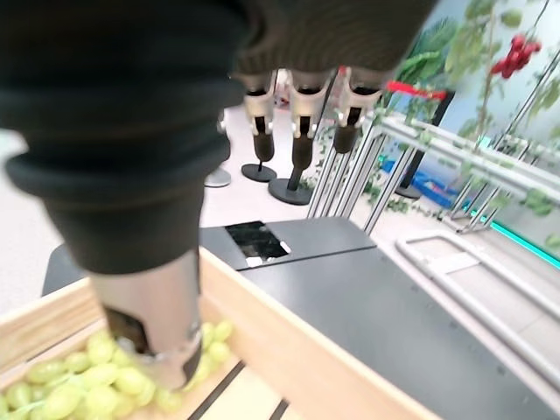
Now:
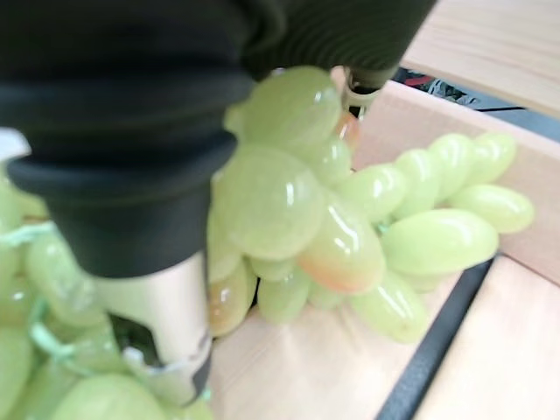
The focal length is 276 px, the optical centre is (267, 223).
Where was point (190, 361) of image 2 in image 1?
on the gripper
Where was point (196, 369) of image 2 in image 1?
on the gripper
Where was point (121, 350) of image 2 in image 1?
on the gripper
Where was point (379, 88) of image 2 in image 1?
on the gripper
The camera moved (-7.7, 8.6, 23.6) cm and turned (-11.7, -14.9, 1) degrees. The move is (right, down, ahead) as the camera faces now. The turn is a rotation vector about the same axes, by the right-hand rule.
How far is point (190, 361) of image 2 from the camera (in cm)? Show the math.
Same point in image 1: it moves with the camera, so can't triangulate
Depth by eye ≈ 6.6 cm
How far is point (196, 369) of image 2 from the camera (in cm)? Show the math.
Same point in image 1: it moves with the camera, so can't triangulate
Depth by eye ≈ 6.8 cm
